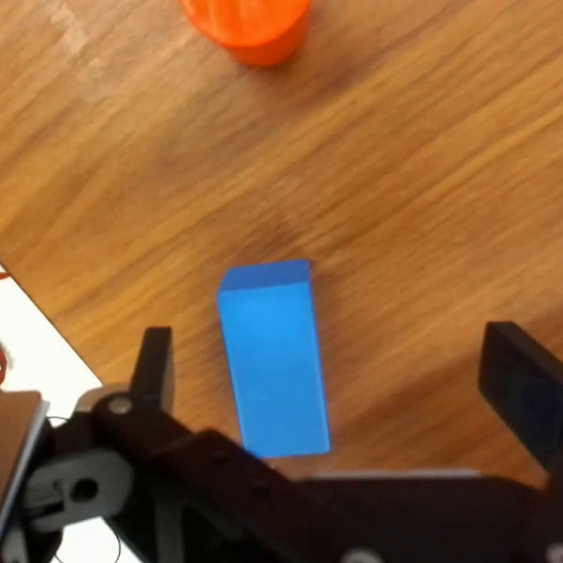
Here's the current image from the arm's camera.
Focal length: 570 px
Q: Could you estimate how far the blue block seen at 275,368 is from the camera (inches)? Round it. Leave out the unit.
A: 7
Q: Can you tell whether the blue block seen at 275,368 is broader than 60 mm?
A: No.
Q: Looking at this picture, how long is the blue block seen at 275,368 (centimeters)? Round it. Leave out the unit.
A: 6
